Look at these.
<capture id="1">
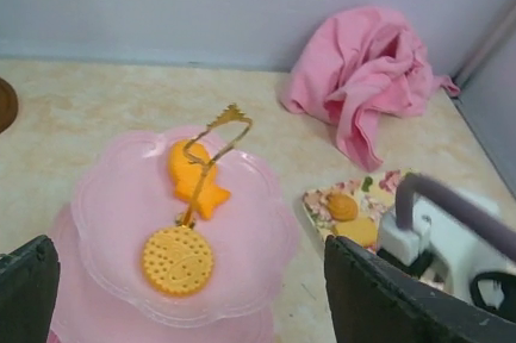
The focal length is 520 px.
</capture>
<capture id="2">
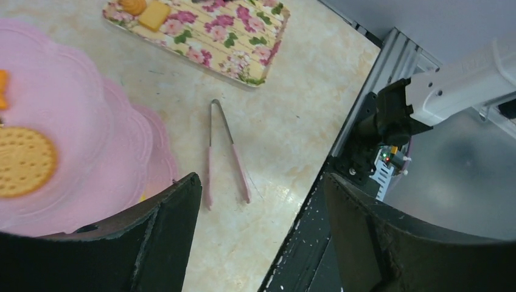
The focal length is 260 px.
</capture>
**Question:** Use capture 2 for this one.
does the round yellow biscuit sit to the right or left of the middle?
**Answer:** left

